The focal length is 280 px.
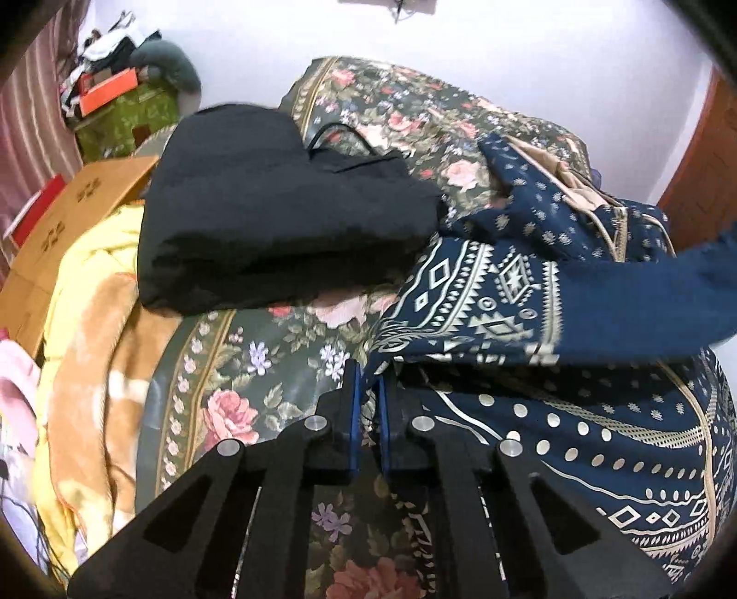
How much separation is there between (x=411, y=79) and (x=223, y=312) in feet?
1.952

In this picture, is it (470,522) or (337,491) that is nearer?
(470,522)

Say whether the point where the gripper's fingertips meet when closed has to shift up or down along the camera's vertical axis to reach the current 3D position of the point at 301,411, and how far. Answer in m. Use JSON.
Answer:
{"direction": "down", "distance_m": 0.047}

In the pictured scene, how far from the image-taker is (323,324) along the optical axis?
0.239 meters

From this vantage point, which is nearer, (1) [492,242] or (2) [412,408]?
(2) [412,408]

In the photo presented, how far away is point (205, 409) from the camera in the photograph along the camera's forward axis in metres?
0.176

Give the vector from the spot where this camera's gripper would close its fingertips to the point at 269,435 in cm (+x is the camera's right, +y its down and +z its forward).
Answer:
(-6.9, 6.2, 4.0)

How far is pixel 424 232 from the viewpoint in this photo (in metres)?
0.201

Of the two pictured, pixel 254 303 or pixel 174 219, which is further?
pixel 254 303

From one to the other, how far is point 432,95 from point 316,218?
51.6 cm

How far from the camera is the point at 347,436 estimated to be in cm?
7.6

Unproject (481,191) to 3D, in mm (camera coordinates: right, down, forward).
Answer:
(120, -112, 272)

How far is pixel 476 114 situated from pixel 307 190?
1.679 ft

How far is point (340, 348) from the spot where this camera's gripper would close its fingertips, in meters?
0.096

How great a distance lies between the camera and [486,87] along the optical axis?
0.992 m

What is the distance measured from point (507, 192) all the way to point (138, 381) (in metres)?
0.357

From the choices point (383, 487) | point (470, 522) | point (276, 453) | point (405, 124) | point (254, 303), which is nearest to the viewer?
point (470, 522)

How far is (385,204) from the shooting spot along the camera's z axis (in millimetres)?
209

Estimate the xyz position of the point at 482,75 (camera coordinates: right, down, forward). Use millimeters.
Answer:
(530, -1035, 942)

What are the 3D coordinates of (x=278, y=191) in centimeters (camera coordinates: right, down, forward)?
(-7.0, -8.0, 19.8)

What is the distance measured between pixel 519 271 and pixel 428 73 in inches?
50.83

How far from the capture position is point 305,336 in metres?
0.228

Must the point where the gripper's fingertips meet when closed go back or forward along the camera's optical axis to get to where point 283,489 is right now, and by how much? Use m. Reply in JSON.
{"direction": "back", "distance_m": 0.078}

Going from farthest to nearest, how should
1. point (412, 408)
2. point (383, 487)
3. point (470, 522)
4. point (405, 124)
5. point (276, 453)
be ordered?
point (405, 124) > point (383, 487) > point (412, 408) > point (276, 453) > point (470, 522)

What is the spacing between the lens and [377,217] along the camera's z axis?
19.5 centimetres

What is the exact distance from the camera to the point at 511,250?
0.201 metres

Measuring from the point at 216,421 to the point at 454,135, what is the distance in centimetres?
42.3
